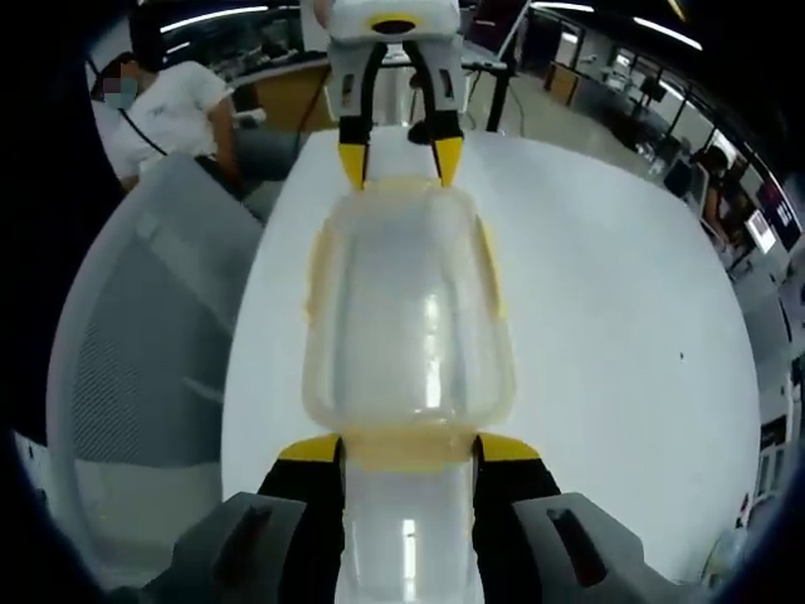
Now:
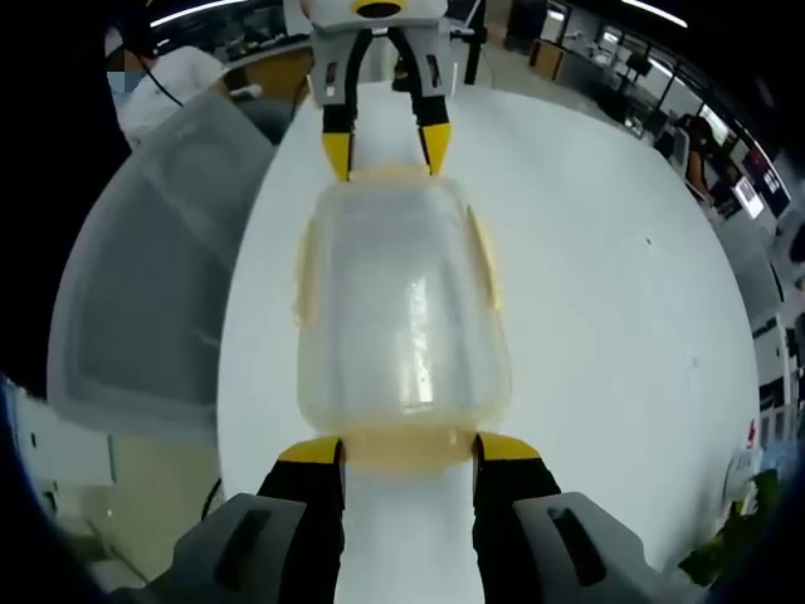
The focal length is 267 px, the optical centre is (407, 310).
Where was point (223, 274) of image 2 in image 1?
[211, 413]
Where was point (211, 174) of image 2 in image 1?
[180, 284]
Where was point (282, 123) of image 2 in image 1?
[284, 160]
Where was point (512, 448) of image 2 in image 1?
on the gripper
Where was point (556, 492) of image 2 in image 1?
on the gripper
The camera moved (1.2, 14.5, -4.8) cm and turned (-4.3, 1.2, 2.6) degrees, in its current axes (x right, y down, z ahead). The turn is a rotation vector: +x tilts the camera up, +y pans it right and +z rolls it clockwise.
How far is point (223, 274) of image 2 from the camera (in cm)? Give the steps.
Same point in image 1: (211, 413)
Lens distortion: too large to triangulate
Estimated depth ≈ 26.1 cm
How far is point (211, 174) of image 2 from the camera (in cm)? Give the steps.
Same point in image 1: (180, 284)
Lens distortion: too large to triangulate
Estimated depth ≈ 24.1 cm
